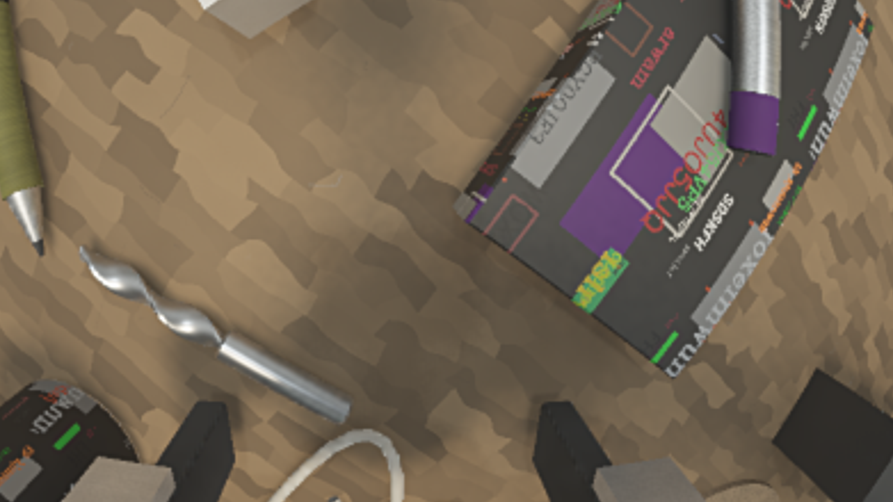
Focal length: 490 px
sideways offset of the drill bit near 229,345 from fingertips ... left by 5 cm
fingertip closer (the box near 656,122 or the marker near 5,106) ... the box
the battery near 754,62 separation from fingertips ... 15 cm
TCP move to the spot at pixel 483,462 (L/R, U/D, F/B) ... right by 4 cm, down by 2 cm, forward by 2 cm
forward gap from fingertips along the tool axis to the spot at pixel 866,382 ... 1 cm
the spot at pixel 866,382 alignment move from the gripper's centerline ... right by 25 cm, down by 1 cm
